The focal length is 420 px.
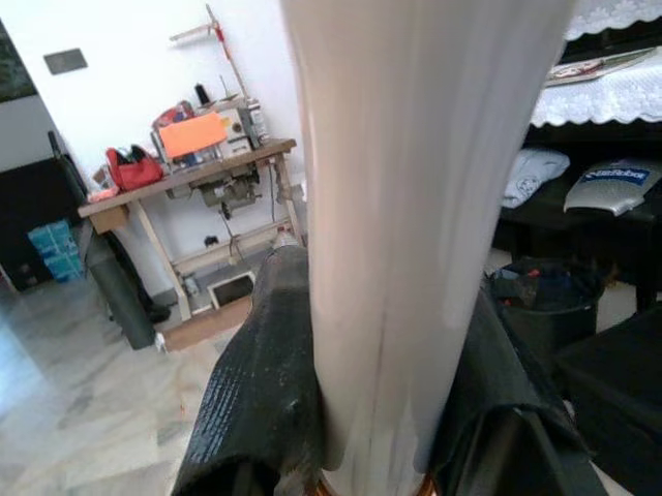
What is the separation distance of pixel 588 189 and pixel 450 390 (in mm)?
1181

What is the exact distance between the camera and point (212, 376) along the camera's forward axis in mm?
61

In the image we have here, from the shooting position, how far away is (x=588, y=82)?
0.944 metres

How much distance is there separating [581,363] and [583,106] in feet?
1.907

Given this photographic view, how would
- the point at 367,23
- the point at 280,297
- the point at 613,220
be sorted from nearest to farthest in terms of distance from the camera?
1. the point at 367,23
2. the point at 280,297
3. the point at 613,220

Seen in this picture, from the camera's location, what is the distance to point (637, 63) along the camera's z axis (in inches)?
35.92

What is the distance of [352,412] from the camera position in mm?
61

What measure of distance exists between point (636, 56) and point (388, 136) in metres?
1.247

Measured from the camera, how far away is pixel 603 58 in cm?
107.9

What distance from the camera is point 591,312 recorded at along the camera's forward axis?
1016 millimetres

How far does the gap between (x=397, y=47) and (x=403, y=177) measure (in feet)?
0.052

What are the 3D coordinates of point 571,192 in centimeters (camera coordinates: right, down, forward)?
(61.2, -14.2, 106.6)

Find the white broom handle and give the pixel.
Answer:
(413, 228)

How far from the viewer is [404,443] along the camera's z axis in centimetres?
6.3

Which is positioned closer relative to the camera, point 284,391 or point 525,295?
point 284,391

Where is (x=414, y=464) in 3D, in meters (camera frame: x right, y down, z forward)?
(0.013, 0.035, 0.067)

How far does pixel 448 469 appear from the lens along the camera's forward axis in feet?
0.205

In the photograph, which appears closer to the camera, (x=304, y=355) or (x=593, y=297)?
(x=304, y=355)
